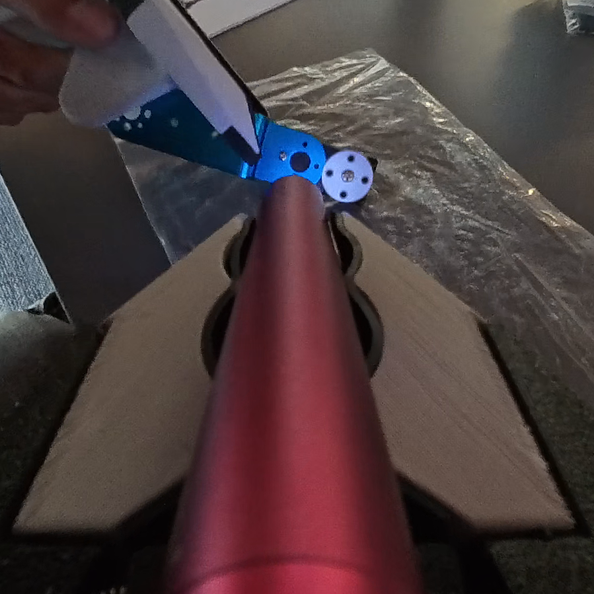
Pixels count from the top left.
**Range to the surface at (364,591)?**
Looks like 49 millimetres.

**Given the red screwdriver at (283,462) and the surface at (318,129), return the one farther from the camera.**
Probably the surface at (318,129).

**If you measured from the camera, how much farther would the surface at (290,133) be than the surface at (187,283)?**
The surface at (290,133) is 104 millimetres farther back.

